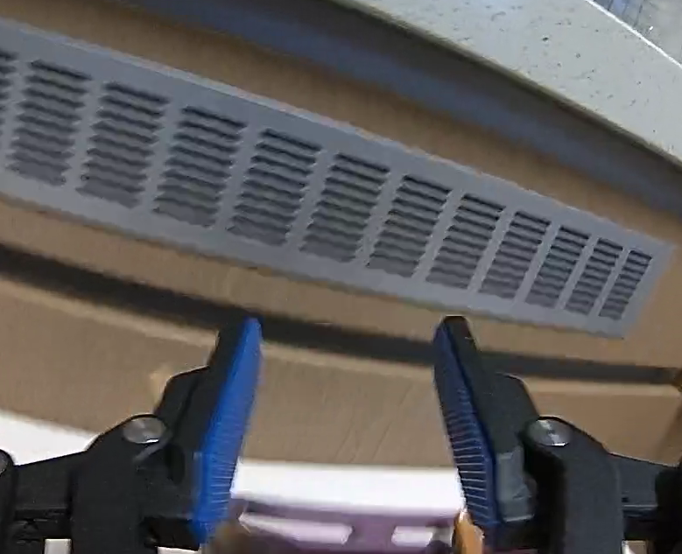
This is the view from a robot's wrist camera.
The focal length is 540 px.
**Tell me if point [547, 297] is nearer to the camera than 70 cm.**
Yes

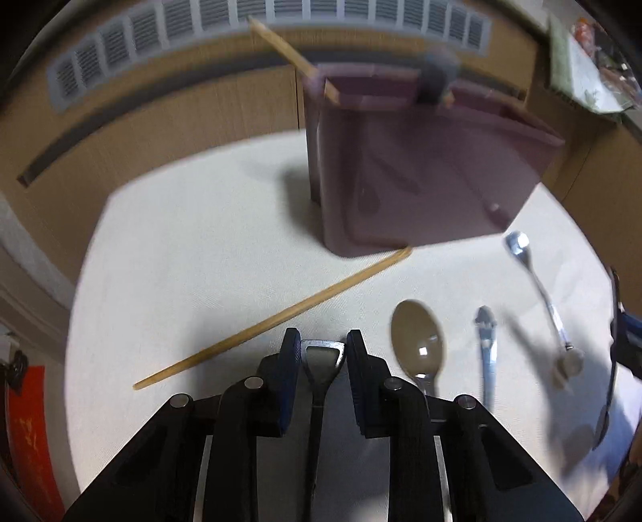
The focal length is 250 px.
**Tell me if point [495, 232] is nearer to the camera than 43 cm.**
Yes

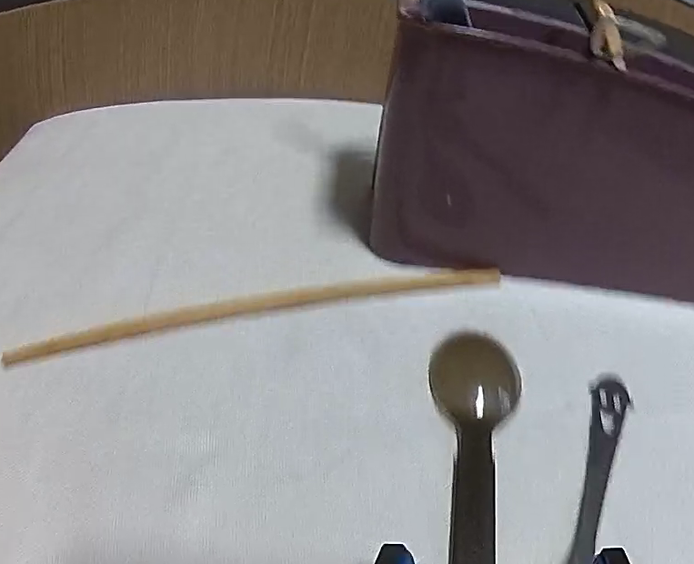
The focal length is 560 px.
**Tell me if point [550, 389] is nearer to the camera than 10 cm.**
No

